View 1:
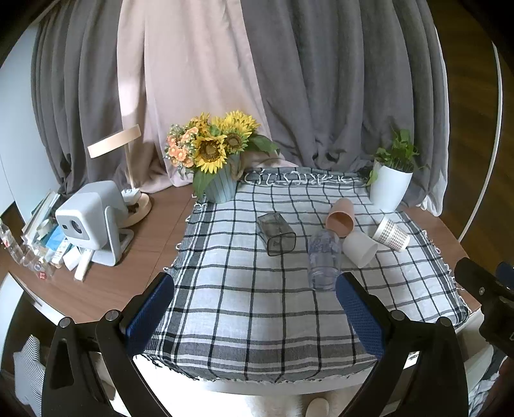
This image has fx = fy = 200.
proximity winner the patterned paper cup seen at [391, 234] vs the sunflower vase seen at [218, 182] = patterned paper cup
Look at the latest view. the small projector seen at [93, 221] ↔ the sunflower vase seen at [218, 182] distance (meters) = 0.358
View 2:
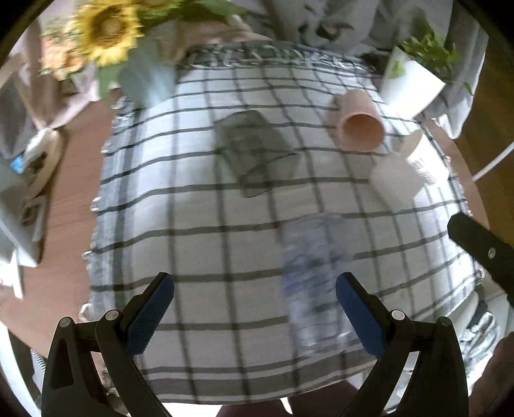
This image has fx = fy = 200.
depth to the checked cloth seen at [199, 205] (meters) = 0.224
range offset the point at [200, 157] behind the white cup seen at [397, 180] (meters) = 0.054
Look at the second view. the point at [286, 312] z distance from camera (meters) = 0.188
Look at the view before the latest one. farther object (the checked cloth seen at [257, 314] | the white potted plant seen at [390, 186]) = white potted plant
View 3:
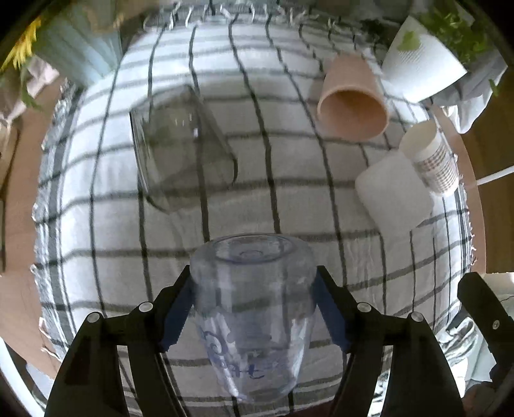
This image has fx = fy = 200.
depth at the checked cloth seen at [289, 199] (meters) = 0.173
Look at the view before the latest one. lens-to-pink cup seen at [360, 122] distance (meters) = 0.245
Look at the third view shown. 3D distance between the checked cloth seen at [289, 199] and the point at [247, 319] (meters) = 0.112
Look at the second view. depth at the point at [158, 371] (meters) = 0.154
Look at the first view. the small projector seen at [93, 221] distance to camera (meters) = 0.326
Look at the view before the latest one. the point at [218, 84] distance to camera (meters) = 0.311
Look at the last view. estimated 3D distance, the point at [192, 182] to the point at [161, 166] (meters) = 0.058
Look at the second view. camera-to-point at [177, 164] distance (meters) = 0.243
